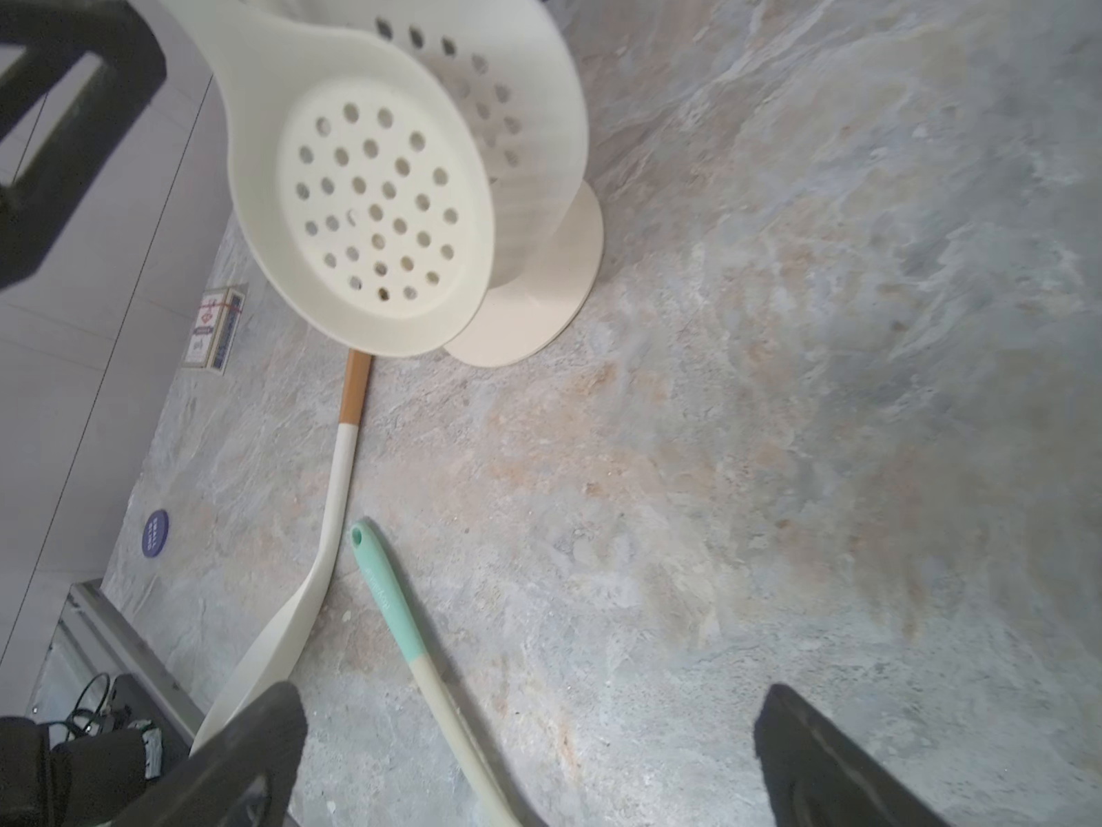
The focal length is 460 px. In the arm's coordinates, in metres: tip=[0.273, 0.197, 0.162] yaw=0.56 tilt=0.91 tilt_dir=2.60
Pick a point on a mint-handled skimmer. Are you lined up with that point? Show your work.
Mint-handled skimmer: pixel (379, 208)
Where the gripper would land if lowered straight down: (692, 647)
Gap right in the picture: about -0.081 m
Gap up in the picture: about 0.166 m
Picture right, in the arm's axes = (cos(yaw), sin(yaw)) = (cos(0.56), sin(0.56)) = (0.847, 0.531)
Picture up, in the arm's axes = (-sin(yaw), cos(yaw)) = (-0.531, 0.847)
Move = gap right * picture right + gap up * picture up = -0.081 * (0.847, 0.531) + 0.166 * (-0.531, 0.847) = (-0.157, 0.098) m
Target = tip + move = (0.273, 0.197) + (-0.157, 0.098) = (0.116, 0.295) m
Distance to move = sqrt((-0.157)^2 + 0.098^2) = 0.185 m
Lined up (within 0.02 m)? 0.185 >= 0.02, so no
